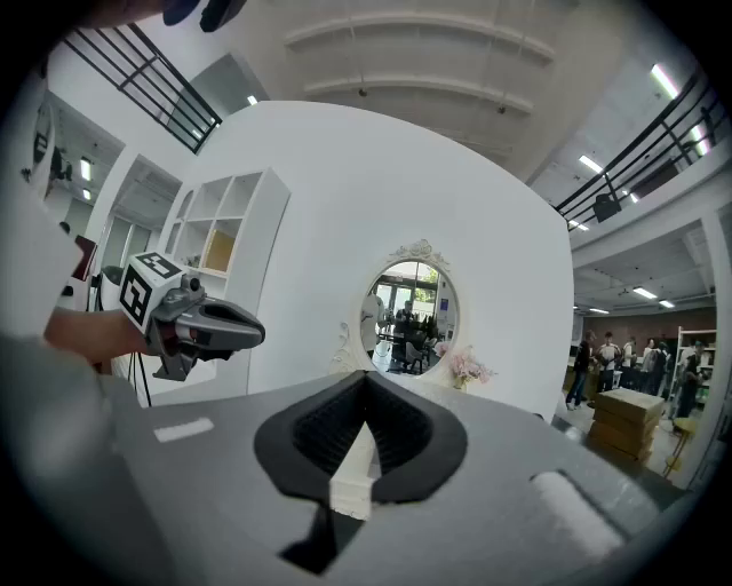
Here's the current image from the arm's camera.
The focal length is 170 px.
### Is point 366,252 nearer to the camera than point 287,174, or the other way round?
Point 366,252.

### How far back from the lens is point 394,318 (cm)?
81.2 centimeters.

### Estimate the camera's range to point 415,293. [cm]
81.1 centimeters.

### How far away from the viewer does point 514,213 sit (cm)?
75.1 centimeters.

### Find out if point 220,224 is farther than 150 centimeters from the camera
True or false?
False.

### Could you check if point 406,211 is closer to the camera than 40 centimeters? True or false?
False.

### Measure point 287,174 to point 394,318, straight line. [cm]
117.5 centimeters.

